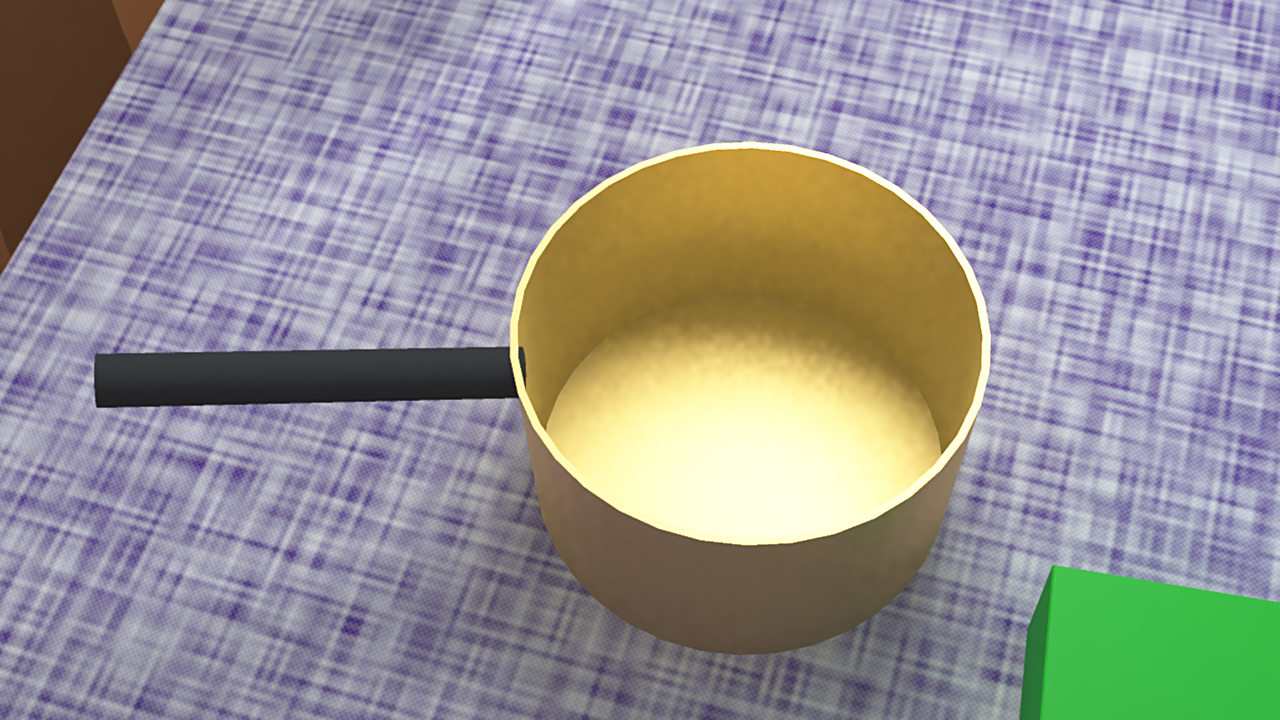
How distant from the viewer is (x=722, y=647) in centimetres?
79.5

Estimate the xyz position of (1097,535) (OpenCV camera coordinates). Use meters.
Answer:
(0.210, 0.080, 0.828)

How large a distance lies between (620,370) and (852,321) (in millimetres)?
116

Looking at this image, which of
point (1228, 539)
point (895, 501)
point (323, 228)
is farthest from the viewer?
point (323, 228)

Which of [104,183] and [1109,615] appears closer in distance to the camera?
[1109,615]

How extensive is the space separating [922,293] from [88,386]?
0.404 m

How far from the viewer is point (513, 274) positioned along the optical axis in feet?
2.994

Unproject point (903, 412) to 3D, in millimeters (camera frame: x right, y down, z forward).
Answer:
(125, 25, 860)

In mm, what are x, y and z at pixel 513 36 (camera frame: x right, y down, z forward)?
(-70, -179, 998)

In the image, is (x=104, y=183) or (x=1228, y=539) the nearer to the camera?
(x=1228, y=539)

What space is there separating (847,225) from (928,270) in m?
0.048

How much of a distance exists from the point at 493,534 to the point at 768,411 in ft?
0.470

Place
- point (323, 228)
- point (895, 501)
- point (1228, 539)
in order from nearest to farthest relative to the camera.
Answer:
point (895, 501) < point (1228, 539) < point (323, 228)

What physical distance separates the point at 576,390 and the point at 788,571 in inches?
7.28

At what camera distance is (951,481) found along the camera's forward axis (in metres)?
0.762

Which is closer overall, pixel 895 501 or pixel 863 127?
pixel 895 501

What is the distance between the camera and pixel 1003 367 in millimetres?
878

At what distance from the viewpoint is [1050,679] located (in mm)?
721

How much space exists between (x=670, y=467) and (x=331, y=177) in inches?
9.84

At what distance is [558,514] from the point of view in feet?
2.556

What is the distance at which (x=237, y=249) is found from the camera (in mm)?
924

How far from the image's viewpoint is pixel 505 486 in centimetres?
84.8

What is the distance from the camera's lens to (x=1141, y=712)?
2.338 ft
